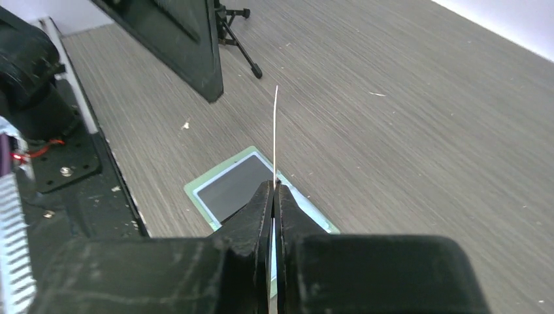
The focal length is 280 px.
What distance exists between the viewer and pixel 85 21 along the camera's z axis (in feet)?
1.858

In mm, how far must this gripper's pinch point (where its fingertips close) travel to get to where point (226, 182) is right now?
197

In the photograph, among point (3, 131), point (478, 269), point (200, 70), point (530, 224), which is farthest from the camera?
point (3, 131)

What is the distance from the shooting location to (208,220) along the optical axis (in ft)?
1.019

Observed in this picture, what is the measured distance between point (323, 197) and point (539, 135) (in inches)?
13.27

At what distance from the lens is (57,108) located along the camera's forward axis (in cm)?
34.0

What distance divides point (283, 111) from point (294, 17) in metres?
0.261

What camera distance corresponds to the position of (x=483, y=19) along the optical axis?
57.4 cm

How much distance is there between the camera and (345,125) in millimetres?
402

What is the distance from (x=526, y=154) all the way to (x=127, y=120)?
552 mm

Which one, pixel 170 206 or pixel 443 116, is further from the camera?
pixel 443 116

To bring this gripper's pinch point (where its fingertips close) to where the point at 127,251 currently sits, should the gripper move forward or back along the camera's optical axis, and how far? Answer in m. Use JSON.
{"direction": "back", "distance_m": 0.116}

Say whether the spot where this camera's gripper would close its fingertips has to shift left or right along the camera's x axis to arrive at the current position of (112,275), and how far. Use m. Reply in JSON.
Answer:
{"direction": "left", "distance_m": 0.016}

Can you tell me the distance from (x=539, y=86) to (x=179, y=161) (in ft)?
1.897

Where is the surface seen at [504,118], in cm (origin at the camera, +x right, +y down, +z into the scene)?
(33.7, -5.9, 41.7)

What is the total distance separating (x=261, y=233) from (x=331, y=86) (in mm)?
401

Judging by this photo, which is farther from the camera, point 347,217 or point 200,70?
point 347,217

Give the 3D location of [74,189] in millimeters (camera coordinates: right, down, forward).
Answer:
(-241, 37, 330)

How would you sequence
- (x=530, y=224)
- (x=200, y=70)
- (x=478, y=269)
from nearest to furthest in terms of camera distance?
(x=200, y=70) → (x=478, y=269) → (x=530, y=224)

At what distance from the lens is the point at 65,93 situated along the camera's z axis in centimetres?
42.0

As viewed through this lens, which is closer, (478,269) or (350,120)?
(478,269)

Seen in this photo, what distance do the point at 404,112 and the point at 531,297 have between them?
257 millimetres

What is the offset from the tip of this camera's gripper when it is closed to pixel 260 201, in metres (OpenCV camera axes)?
(-0.004, 0.001, -0.037)

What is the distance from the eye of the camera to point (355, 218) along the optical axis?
32.1 centimetres

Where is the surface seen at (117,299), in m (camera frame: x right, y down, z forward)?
(-0.017, 0.015, 0.030)

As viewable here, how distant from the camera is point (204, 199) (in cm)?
32.4

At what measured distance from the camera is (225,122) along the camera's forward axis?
1.310 ft
